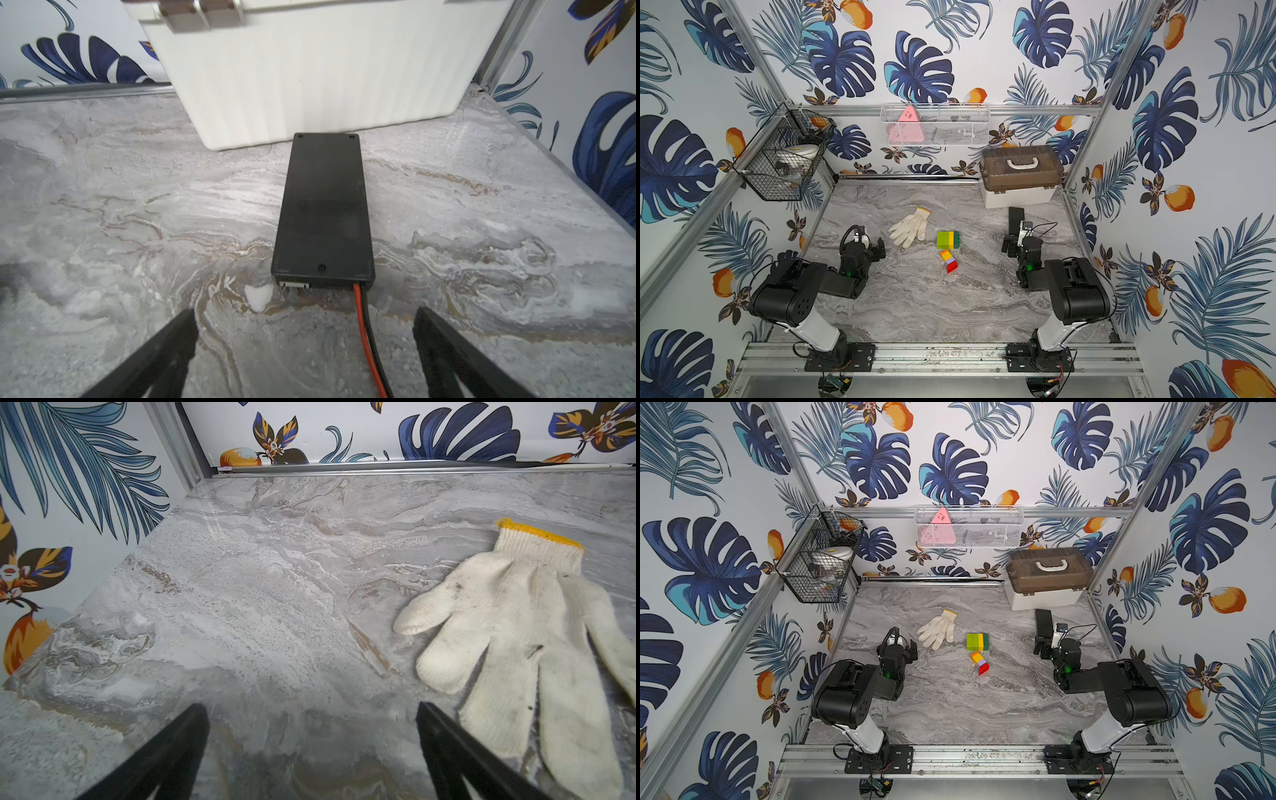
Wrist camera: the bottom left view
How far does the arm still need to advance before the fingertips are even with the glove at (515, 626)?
~7.4 centimeters.
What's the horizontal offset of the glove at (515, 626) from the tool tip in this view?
Right 15.1 centimeters.
